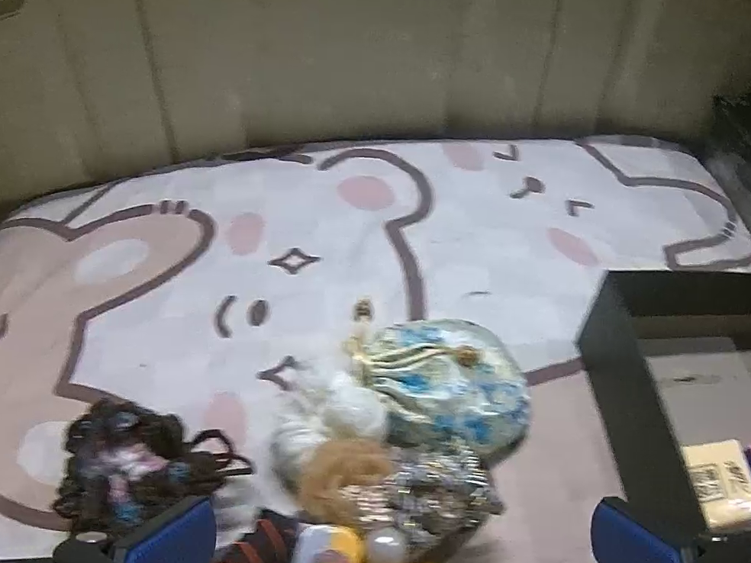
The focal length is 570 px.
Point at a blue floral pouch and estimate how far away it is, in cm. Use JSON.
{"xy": [451, 386], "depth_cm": 31.2}
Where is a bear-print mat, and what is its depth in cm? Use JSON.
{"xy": [481, 210], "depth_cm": 45.3}
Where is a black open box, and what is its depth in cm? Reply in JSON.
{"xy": [626, 363], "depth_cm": 30.7}
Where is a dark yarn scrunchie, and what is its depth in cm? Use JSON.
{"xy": [130, 462], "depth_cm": 25.5}
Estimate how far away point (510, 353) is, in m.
0.37
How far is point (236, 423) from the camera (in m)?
0.33
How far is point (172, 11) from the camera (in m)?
0.36
